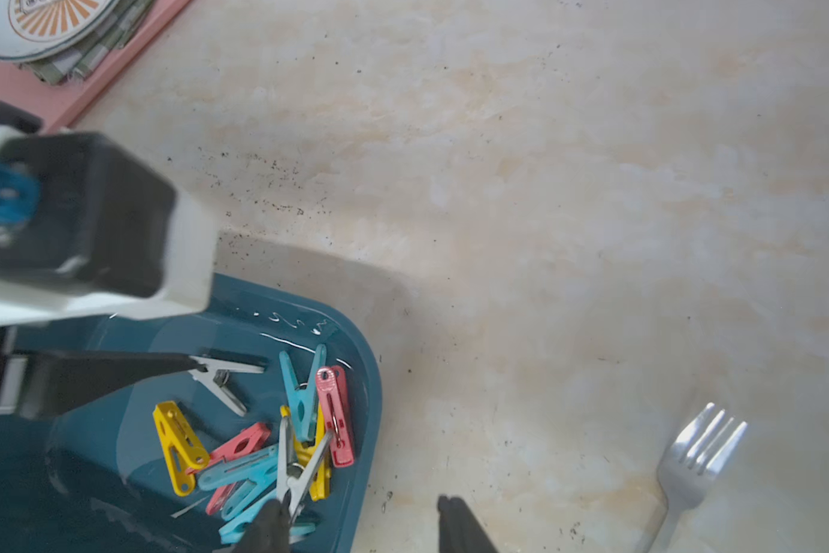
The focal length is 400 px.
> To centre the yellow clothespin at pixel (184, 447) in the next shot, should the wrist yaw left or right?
left
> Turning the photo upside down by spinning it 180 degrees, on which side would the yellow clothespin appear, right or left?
right
